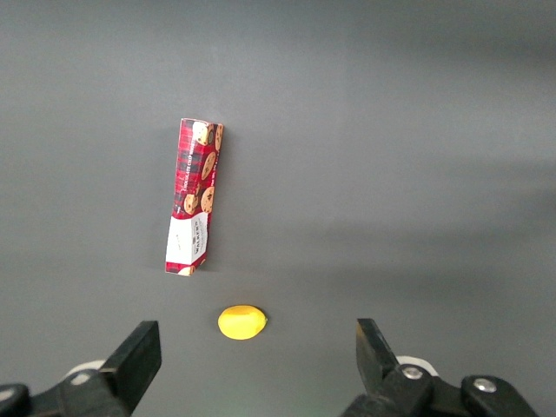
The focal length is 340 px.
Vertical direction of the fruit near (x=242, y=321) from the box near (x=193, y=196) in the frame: down
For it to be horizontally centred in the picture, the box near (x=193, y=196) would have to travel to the right.
